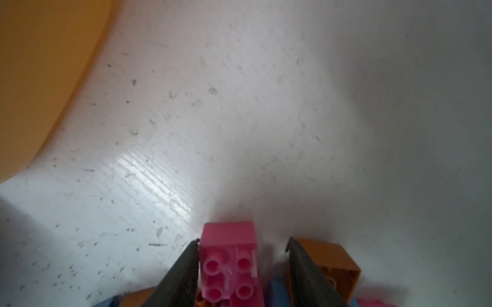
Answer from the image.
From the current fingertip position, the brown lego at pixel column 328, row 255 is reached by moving 50 millimeters right, 10 millimeters down and 4 millimeters forward.
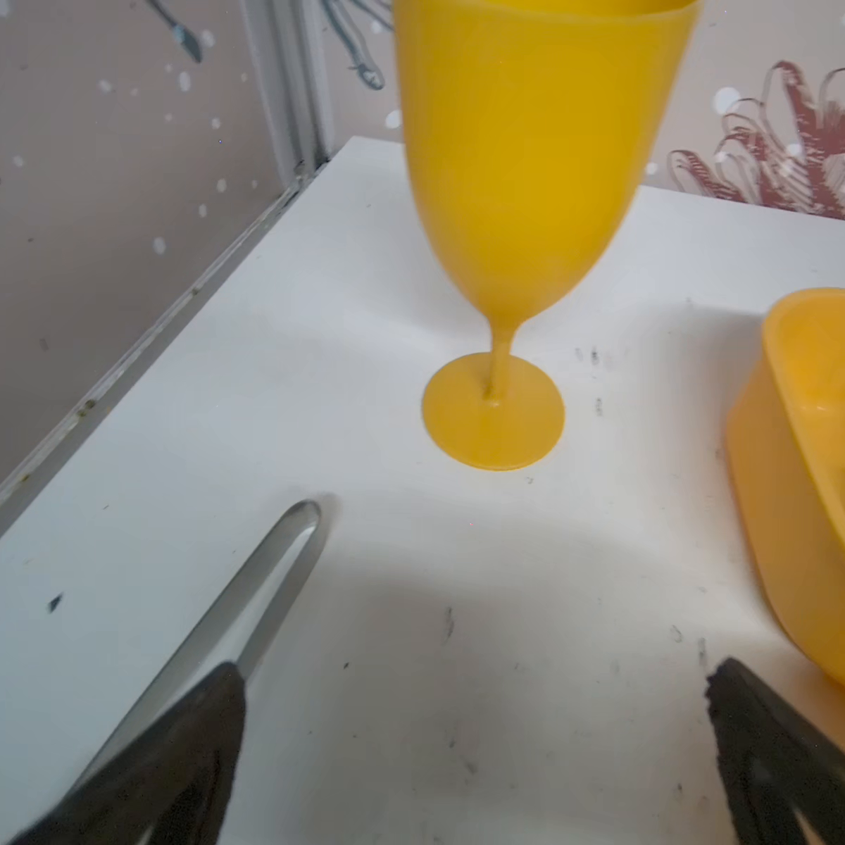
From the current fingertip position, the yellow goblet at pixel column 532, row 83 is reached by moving 13 millimeters right, 102 millimeters up and 65 millimeters forward.
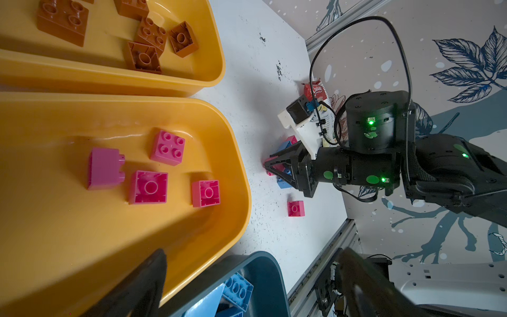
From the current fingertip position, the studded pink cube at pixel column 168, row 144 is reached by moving 102 millimeters left, 1 millimeter up and 136 millimeters forward.
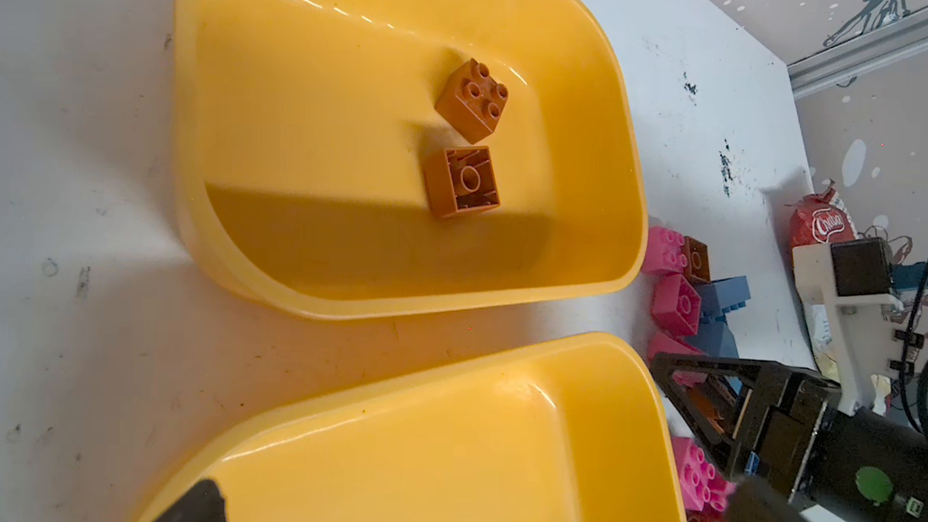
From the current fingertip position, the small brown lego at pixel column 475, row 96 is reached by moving 1 millimeter right, 9 millimeters up and 222 millimeters forward.
